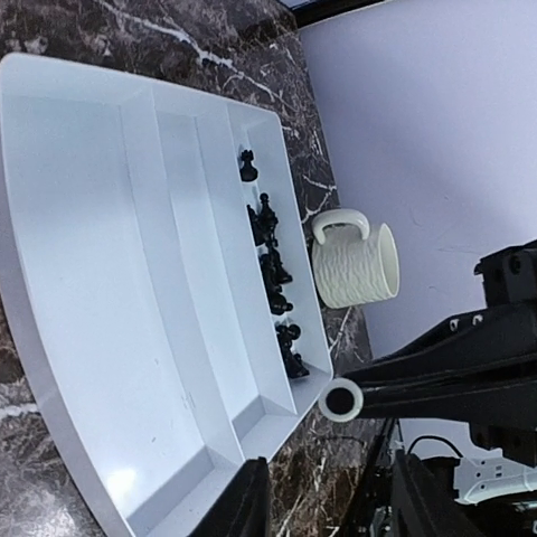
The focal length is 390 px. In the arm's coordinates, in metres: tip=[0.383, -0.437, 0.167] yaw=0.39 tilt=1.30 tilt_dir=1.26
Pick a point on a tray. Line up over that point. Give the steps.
Tray: at (124, 252)
Spot straight below the gripper: (59, 430)
Gap right in the image ≈ 0.024 m
Gap up in the image ≈ 0.106 m
Image right, in the arm's axes = (cos(yaw), sin(yaw)) = (cos(0.39), sin(0.39)) = (0.925, 0.380)
Image up, in the arm's axes = (-sin(yaw), cos(yaw)) = (-0.380, 0.925)
Move = gap right × image right + gap up × image up = 0.024 × (0.925, 0.380) + 0.106 × (-0.380, 0.925) = (-0.018, 0.107) m
New position = tip + move = (0.383, -0.437) + (-0.018, 0.107) = (0.365, -0.330) m
Length of the move = √((-0.018)² + 0.107²) = 0.109 m
Lined up before the move (within 0.02 m)? 0.109 ≥ 0.02, so no
